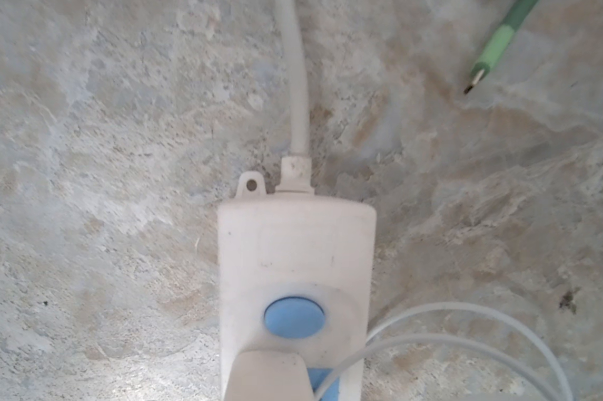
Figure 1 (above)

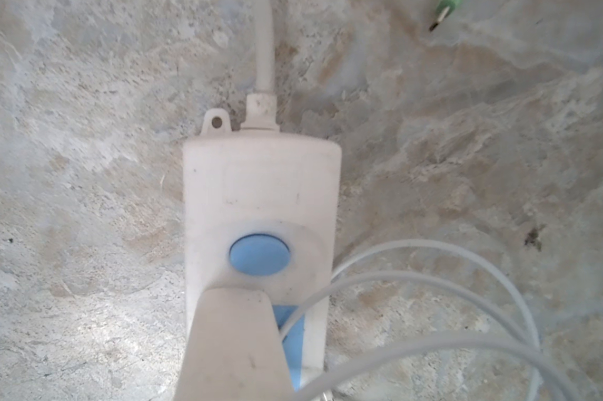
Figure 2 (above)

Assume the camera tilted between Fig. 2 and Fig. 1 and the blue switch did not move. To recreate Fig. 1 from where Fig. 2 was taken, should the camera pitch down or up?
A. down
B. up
B. up
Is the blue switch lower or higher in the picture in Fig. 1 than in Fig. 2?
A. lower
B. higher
A. lower
